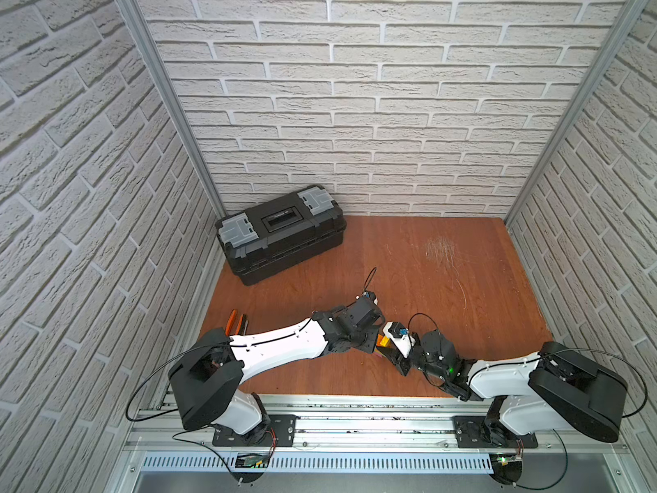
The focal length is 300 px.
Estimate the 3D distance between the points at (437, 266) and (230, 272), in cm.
71.5
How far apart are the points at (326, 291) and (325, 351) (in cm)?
45.0
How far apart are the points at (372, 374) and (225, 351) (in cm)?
49.7
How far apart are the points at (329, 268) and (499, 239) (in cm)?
68.5
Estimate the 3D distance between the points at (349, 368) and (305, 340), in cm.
36.6
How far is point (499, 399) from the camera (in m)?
0.684
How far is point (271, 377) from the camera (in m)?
0.841
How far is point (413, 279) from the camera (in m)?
1.049
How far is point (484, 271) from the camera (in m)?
1.086
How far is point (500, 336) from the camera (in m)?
0.935
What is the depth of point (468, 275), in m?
1.066
